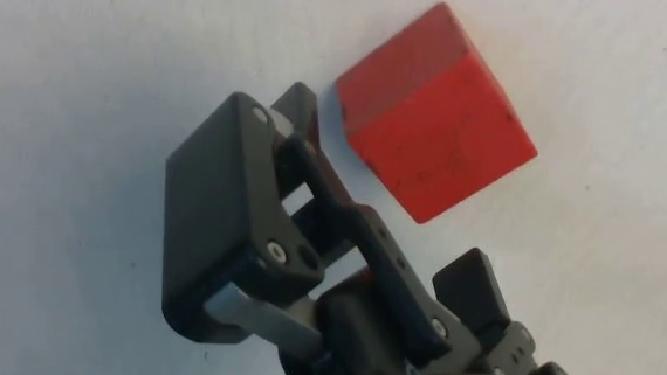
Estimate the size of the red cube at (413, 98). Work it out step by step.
True span ≈ 6.6 cm
Edge pixels: (381, 47), (474, 192)
Apparent span = √((474 − 381)² + (192 − 47)²) = 172 px
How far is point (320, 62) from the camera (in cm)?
28.1
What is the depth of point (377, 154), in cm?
24.9
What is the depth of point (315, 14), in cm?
26.8
